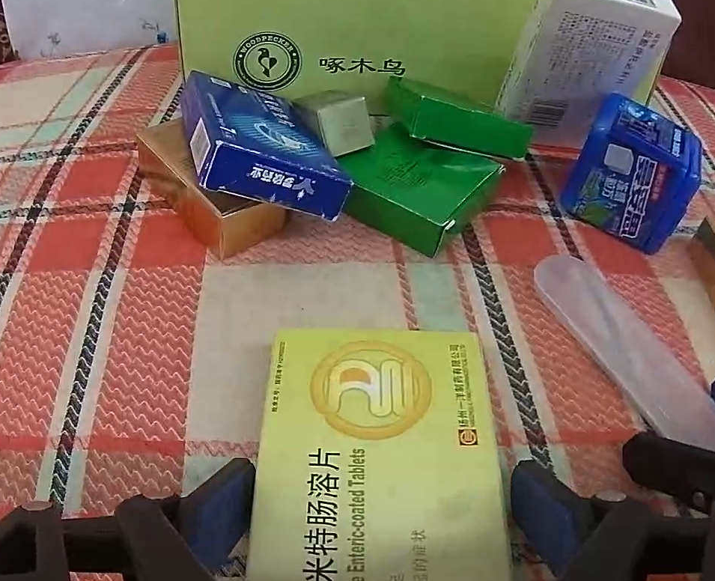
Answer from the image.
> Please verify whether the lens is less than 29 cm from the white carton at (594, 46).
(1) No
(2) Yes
2
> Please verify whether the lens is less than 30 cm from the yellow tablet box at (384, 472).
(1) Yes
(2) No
1
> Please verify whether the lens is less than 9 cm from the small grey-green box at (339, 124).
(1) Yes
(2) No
2
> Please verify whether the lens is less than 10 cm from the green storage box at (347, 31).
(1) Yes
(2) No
2
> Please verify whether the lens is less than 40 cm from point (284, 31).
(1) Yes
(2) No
1
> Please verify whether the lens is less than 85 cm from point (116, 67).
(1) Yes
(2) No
1
